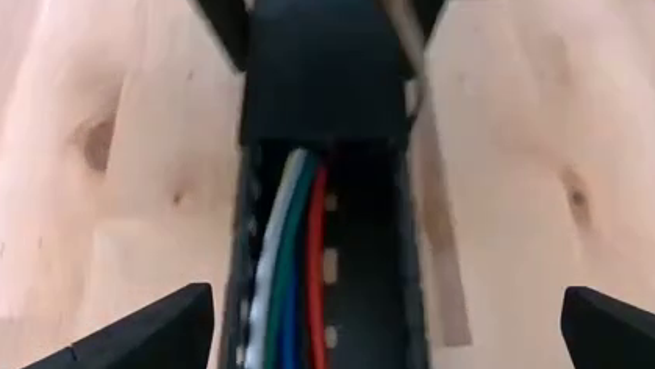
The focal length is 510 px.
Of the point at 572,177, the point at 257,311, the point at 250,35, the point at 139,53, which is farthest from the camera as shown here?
the point at 139,53

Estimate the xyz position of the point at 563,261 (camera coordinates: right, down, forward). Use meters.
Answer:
(0.086, 0.028, 0.178)

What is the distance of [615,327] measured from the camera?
0.279 feet

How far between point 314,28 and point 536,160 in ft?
0.331

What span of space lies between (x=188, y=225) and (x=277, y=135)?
0.186ft

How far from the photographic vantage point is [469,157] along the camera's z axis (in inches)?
7.90

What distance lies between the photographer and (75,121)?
0.212 metres

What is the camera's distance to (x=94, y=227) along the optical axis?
0.188 m

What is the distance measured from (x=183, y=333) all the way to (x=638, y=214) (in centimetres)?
17.5

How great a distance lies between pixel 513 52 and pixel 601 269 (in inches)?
4.17

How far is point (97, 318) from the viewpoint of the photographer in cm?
17.0

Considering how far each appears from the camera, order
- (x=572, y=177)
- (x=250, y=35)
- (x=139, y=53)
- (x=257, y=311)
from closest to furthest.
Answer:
(x=257, y=311), (x=250, y=35), (x=572, y=177), (x=139, y=53)

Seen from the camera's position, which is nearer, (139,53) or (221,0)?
(221,0)

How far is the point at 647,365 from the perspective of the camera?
77 mm

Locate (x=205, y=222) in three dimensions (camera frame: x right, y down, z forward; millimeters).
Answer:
(-44, 14, 188)

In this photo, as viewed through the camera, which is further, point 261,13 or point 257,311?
point 261,13

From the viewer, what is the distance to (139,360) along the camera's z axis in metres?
0.073

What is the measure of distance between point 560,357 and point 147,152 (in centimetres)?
16.9

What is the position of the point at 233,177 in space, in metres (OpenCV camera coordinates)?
(-0.036, -0.002, 0.197)

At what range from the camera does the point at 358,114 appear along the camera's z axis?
0.157m

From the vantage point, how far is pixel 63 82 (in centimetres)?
22.3

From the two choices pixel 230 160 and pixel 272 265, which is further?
pixel 230 160
